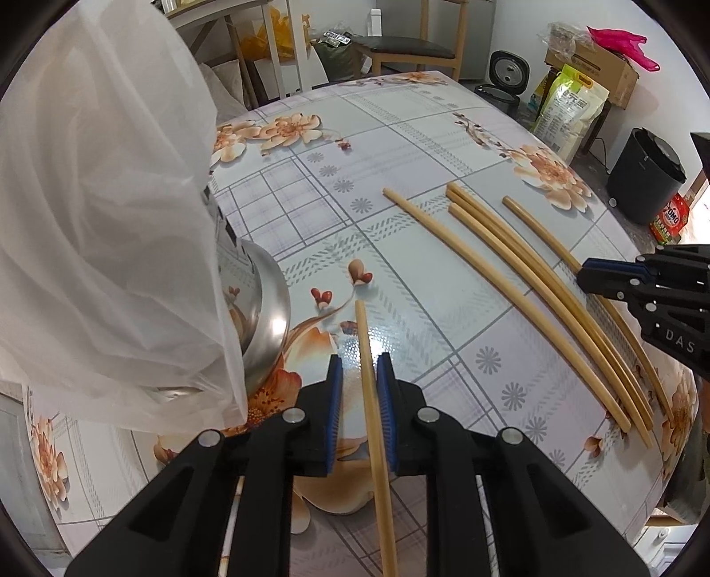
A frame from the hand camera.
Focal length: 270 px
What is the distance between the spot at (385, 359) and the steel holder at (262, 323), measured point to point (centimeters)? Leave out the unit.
6.3
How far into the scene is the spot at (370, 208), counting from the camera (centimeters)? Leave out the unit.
17.6
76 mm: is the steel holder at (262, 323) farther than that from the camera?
Yes
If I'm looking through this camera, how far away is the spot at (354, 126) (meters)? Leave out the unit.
0.229
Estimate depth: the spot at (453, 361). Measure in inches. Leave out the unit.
5.1
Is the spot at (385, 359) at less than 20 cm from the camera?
Yes
